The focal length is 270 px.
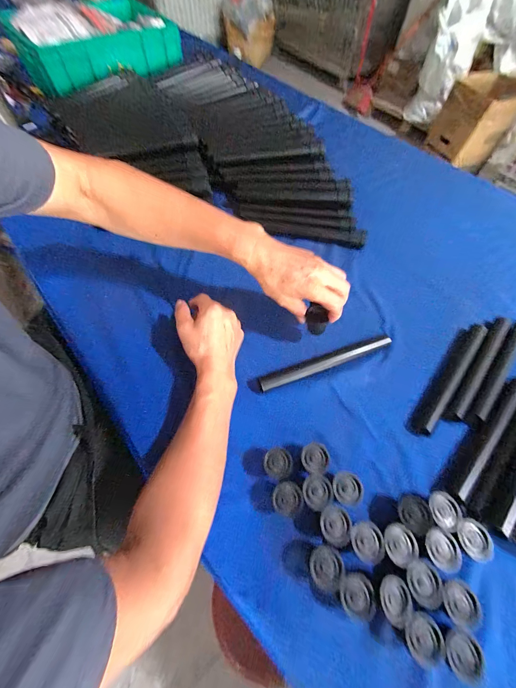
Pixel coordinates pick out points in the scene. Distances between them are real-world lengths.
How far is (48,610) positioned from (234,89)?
1050mm

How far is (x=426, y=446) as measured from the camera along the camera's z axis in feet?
1.182

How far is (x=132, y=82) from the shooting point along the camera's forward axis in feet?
2.402

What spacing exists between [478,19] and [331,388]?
2.538 meters

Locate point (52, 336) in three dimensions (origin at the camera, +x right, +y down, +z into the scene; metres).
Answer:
(-0.361, -0.015, 0.488)

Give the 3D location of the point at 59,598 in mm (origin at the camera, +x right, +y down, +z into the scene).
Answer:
(-136, 175, 189)

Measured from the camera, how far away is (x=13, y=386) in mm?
268

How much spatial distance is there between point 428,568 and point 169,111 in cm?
103.9

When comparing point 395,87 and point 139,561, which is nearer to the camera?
point 139,561

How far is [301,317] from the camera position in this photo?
0.400m

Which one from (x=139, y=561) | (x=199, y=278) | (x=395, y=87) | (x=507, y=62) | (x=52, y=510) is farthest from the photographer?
(x=395, y=87)

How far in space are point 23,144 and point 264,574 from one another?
0.503 meters

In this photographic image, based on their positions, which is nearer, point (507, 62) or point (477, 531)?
point (477, 531)

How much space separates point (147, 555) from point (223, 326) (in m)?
0.259

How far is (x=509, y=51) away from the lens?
1628 mm

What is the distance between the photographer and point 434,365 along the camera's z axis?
422 mm

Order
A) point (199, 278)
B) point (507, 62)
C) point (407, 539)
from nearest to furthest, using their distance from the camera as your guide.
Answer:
1. point (407, 539)
2. point (199, 278)
3. point (507, 62)

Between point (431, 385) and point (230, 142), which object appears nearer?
point (431, 385)

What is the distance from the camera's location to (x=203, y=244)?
0.351 meters

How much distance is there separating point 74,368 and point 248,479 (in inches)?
14.19

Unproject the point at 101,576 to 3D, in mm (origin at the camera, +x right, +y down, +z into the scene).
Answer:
(-120, 180, 212)

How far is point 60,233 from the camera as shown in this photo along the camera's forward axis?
0.498m

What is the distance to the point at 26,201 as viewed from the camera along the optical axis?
0.919ft
